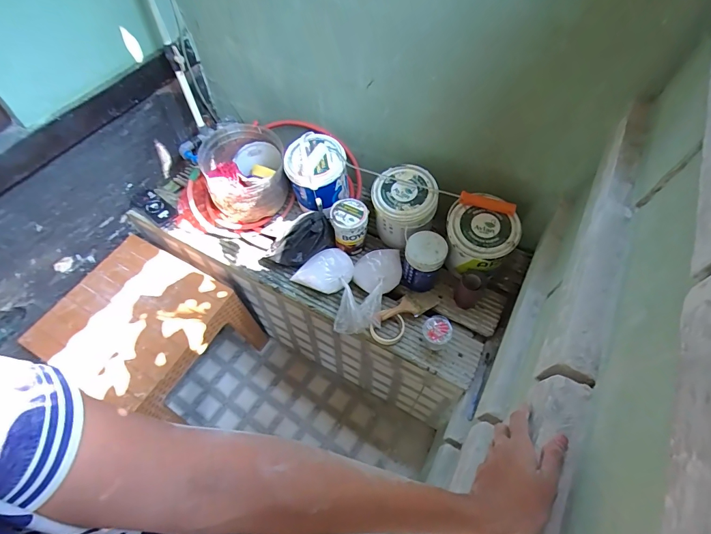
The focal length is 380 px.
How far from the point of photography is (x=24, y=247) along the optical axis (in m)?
1.003

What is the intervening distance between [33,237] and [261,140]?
0.664 meters

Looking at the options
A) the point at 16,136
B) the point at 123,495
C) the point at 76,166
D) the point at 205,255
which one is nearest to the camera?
the point at 123,495

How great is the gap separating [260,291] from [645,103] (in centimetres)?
104.6

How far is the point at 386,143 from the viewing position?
1.113m

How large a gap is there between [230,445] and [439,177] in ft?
3.195

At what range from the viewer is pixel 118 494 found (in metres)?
0.248

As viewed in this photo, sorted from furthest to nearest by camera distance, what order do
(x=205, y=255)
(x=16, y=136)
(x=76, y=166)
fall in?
(x=205, y=255) → (x=76, y=166) → (x=16, y=136)

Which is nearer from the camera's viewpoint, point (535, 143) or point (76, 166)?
point (535, 143)

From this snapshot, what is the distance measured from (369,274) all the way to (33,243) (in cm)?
90.3

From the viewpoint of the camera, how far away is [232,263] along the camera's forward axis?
117.6 centimetres

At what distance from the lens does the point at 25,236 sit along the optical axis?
3.260 ft

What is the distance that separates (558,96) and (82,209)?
1251 millimetres

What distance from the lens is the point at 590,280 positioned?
517 millimetres

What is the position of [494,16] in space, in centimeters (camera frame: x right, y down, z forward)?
(27.2, -48.9, 74.7)

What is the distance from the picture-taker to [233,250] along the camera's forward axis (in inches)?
47.59

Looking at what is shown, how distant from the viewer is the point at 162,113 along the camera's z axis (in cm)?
117.5

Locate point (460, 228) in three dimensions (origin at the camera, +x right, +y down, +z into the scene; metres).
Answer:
(0.279, -0.102, 1.011)

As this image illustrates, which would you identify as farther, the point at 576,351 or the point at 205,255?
the point at 205,255

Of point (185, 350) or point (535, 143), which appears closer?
point (535, 143)

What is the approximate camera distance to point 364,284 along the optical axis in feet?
3.553

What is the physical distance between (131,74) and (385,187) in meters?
0.731

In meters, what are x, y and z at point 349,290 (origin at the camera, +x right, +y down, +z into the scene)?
(-0.016, 0.067, 1.084)
